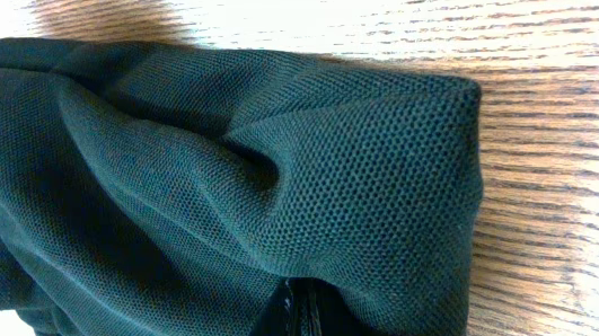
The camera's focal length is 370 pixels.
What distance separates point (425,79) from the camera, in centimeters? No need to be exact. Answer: 7 cm
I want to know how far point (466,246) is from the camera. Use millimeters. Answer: 78 mm
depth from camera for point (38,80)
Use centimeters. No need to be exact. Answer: 12 cm
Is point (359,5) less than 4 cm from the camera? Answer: no
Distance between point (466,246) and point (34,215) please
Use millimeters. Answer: 121 mm
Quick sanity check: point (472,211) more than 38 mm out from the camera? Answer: yes
